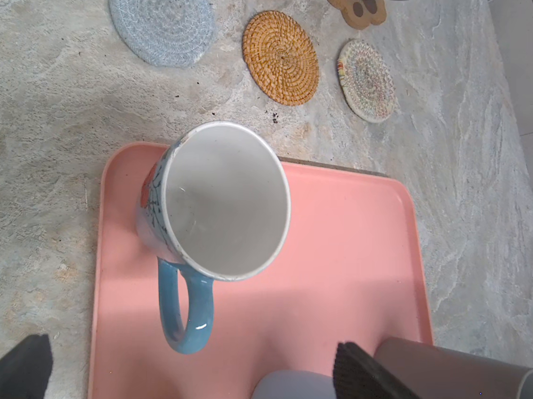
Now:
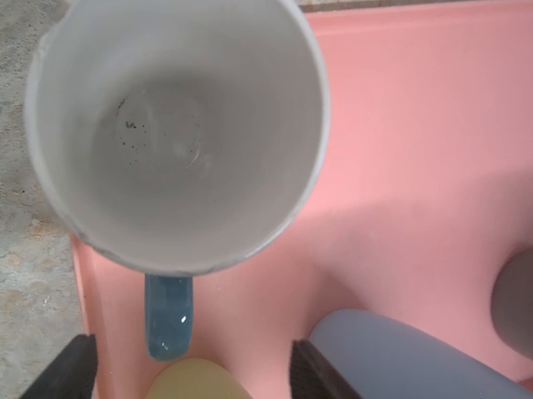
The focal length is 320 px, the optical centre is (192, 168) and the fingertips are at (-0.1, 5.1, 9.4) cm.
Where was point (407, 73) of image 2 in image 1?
[315, 205]
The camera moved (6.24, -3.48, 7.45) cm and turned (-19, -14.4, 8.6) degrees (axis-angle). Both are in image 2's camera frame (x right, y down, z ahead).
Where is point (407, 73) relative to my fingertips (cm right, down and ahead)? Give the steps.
In image 1: (315, 205)
Lens distortion: small, but non-square pixels can throw off triangulation
Depth ≈ 21.4 cm
Right of the camera ≈ 14.5 cm
Down from the camera ≈ -6.0 cm
Offset = (right, down, depth) - fingertips = (14.5, -6.0, 21.4) - (-0.1, 5.1, 9.4) = (14.6, -11.1, 12.0) cm
Would closing now pinch that exact spot? no
